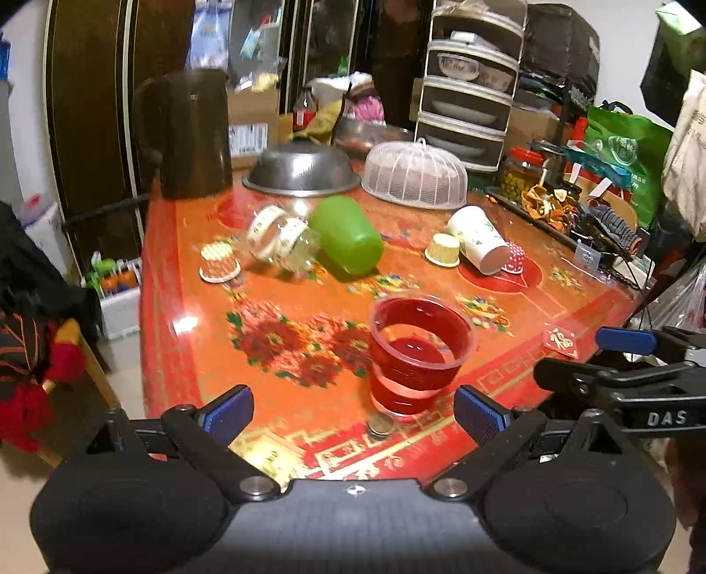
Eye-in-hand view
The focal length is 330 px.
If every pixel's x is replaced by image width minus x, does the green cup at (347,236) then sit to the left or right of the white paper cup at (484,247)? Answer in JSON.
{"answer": "right"}

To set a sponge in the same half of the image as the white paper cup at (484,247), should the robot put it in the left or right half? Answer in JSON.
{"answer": "right"}

